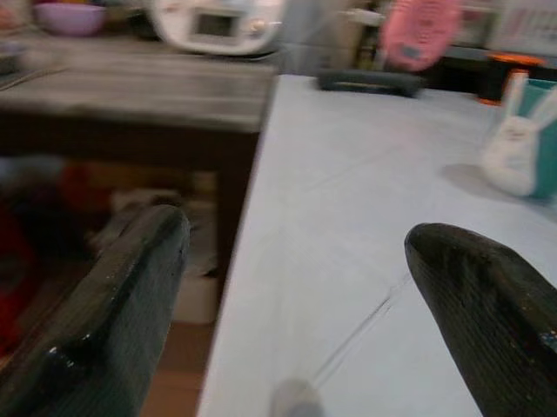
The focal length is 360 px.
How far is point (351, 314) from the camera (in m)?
0.191
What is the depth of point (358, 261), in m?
0.229
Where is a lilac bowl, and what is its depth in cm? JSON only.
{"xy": [66, 19], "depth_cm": 83.7}
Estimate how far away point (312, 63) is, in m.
0.944
